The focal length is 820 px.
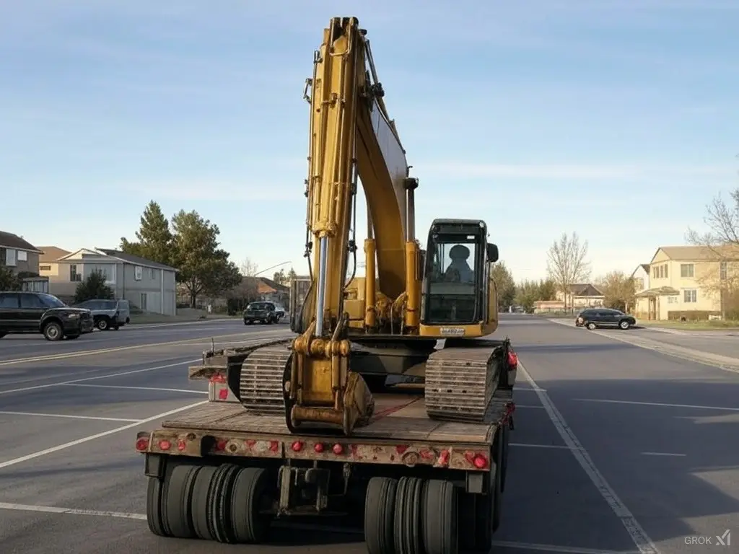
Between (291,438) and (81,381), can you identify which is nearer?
(291,438)

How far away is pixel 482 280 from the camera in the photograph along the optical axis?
356 inches

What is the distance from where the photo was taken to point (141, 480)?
8445 mm

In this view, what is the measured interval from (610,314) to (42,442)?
164ft

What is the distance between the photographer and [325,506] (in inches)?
235

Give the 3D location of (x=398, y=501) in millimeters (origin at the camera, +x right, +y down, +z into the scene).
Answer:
(202, 1592, 5773)

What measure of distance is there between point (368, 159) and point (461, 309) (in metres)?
1.94

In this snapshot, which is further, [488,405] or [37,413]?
[37,413]

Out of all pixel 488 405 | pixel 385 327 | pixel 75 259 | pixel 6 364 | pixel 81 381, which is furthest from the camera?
pixel 75 259

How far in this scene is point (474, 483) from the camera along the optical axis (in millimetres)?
5711

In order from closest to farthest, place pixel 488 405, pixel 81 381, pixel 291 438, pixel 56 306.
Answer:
pixel 291 438
pixel 488 405
pixel 81 381
pixel 56 306

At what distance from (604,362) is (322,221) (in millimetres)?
20492

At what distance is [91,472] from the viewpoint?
28.7 ft

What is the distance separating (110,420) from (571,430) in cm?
693

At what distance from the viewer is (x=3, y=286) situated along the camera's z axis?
53.4 m

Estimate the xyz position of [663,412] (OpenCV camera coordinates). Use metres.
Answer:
(5.18, 2.40, 14.35)

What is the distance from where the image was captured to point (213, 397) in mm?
9141

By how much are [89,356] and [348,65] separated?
19441 millimetres

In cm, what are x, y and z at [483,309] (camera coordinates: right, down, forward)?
(126, 36, 903)

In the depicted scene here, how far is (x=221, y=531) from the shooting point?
626 cm

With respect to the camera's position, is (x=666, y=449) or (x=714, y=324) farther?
(x=714, y=324)

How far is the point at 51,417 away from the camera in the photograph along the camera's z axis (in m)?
12.6

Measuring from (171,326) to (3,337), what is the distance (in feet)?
58.0
